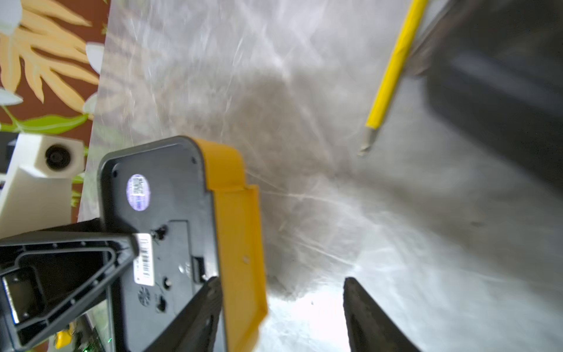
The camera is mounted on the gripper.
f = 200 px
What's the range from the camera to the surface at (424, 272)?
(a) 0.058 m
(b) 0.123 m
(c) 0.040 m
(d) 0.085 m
b
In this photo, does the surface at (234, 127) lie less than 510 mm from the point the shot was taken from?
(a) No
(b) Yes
b
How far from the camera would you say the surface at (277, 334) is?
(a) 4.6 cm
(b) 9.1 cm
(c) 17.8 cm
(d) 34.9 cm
c
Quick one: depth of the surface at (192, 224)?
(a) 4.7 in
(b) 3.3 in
a
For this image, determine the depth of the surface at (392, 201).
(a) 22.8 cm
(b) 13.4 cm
b
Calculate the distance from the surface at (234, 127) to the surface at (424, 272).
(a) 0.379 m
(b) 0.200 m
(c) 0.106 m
b
